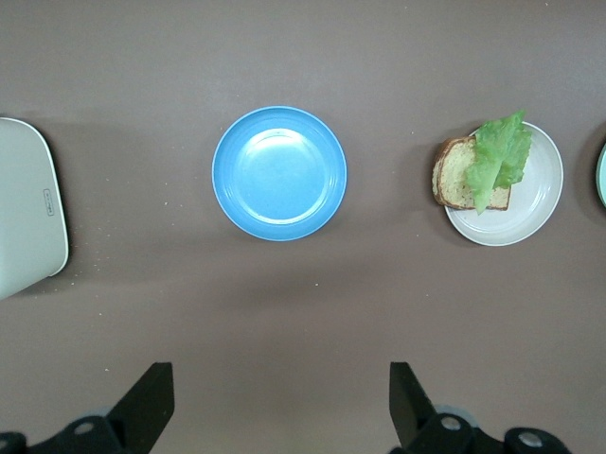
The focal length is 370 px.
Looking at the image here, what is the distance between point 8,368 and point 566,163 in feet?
3.21

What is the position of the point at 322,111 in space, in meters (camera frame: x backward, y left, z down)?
(-0.551, -0.024, -0.181)

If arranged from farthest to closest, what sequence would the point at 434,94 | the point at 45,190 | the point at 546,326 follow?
the point at 546,326 → the point at 434,94 → the point at 45,190

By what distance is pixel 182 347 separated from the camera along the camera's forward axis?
2.013ft

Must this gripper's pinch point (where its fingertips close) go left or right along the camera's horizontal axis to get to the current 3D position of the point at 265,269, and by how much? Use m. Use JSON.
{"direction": "left", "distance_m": 0.056}

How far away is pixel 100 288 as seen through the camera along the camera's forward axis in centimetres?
58.1

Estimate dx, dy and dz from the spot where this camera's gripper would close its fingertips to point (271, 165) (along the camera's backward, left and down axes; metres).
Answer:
(-0.391, 0.043, -0.161)

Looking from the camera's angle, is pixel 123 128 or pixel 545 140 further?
pixel 545 140

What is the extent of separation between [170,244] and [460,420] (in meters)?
0.54

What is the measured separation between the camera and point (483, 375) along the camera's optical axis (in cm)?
67.2

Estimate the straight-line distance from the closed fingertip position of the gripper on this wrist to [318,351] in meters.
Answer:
0.49

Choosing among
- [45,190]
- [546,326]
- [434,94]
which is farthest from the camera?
[546,326]

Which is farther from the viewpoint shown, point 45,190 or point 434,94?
point 434,94

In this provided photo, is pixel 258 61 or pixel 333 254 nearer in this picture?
pixel 258 61

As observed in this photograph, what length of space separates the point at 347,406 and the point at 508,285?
358 mm

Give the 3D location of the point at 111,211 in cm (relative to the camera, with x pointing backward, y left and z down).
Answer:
(-55.7, 29.8, -3.0)

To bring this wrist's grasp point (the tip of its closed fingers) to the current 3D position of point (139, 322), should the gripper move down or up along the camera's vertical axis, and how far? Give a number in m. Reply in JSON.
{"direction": "down", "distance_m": 0.087}

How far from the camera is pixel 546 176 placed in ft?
1.92

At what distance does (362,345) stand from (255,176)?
34.3 cm

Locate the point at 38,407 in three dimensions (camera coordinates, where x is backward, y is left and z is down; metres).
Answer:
(-0.616, 0.453, 0.298)

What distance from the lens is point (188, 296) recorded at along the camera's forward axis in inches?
23.46

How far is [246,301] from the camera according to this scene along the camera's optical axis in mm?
605

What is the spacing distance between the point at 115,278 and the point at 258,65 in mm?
395

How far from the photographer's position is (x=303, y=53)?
1.744 feet

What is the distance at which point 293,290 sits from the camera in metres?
0.61

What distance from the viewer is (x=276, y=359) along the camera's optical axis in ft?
2.07

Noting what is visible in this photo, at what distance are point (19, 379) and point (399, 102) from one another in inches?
29.92
